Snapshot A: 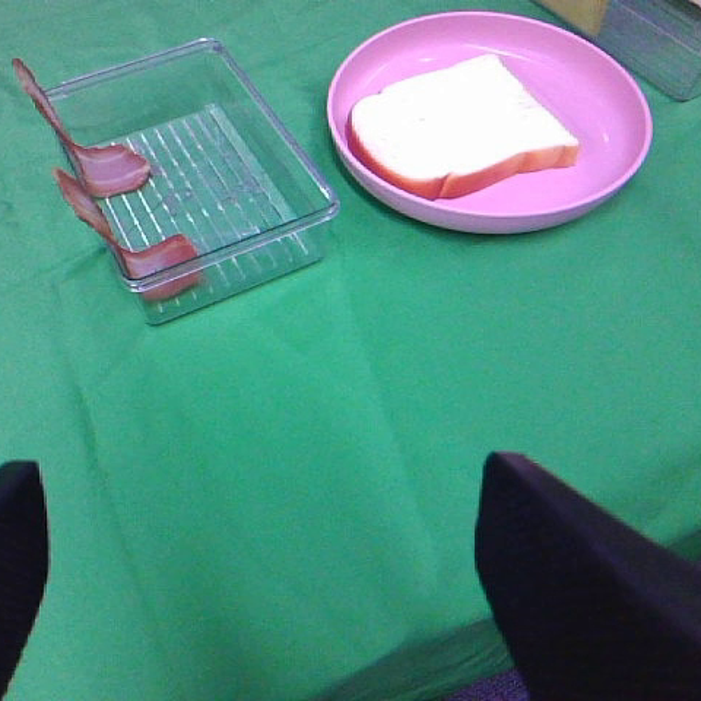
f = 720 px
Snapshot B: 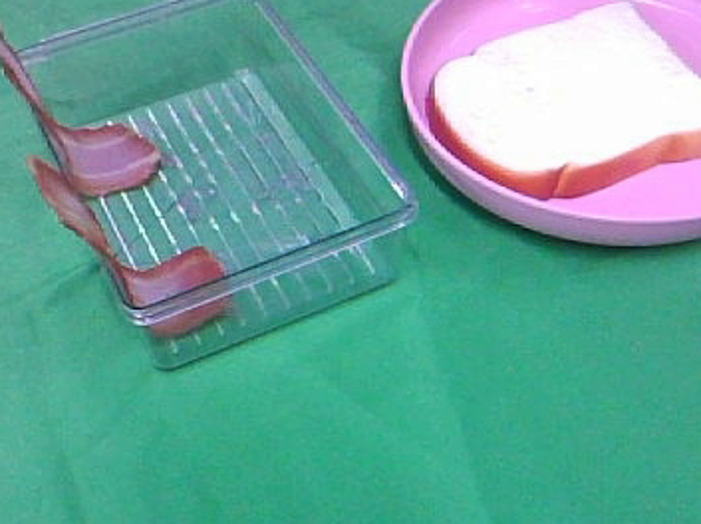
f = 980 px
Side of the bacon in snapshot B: left.
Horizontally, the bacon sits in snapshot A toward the left.
